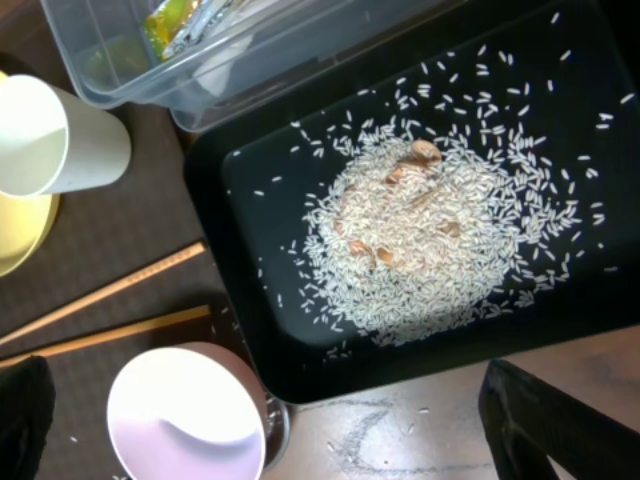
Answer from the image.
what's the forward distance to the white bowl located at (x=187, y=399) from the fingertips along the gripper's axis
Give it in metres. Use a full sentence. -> The fingertips would draw even with the white bowl located at (x=187, y=399) after a forward move of 0.184 m.
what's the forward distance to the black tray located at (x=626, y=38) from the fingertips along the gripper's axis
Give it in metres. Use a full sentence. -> The fingertips would draw even with the black tray located at (x=626, y=38) after a forward move of 0.187 m.
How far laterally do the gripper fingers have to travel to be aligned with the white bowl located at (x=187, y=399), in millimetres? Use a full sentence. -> The side-to-side move that centers the gripper on the white bowl located at (x=187, y=399) is 60 mm to the left.
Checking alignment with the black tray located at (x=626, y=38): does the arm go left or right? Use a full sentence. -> With respect to the fingers, the black tray located at (x=626, y=38) is located on the right.
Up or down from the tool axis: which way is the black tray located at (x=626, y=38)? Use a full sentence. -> For pointing at the black tray located at (x=626, y=38), the required vertical shift in gripper coordinates is up.
